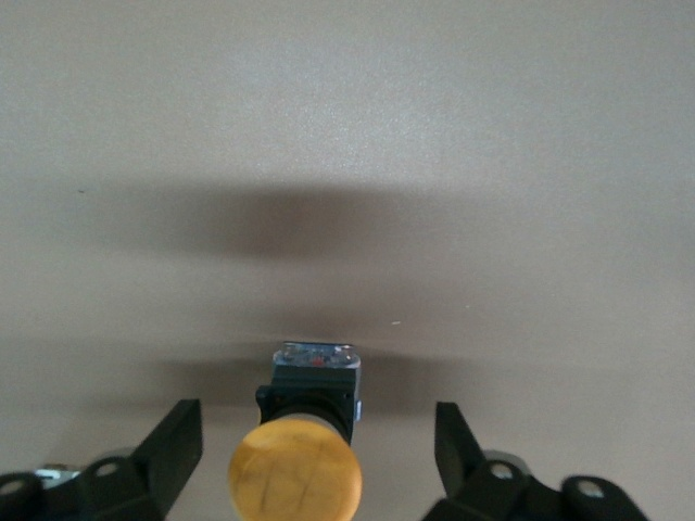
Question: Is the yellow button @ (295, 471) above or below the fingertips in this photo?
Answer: Below

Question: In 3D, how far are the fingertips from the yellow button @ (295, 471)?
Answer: Around 0.047 metres

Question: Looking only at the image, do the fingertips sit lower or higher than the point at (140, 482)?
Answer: Higher

